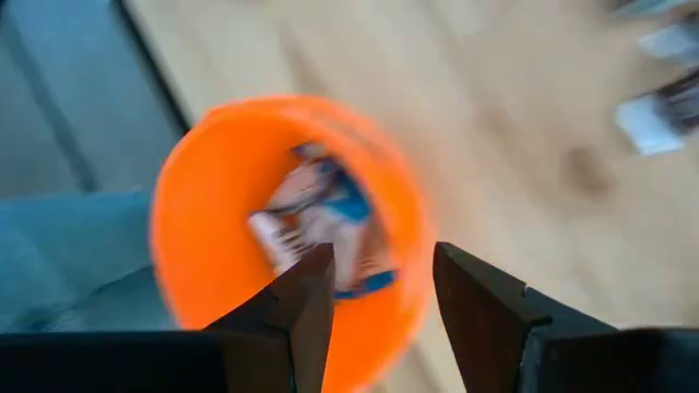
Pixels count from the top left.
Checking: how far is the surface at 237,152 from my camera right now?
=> Around 8.0 in.
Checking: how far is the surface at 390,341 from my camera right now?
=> Around 6.4 in.
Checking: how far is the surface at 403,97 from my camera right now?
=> Around 9.6 in.
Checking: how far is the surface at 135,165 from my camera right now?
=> Around 60.7 in.
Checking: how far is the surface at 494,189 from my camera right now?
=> Around 9.2 in.
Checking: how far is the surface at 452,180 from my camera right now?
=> Around 9.5 in.
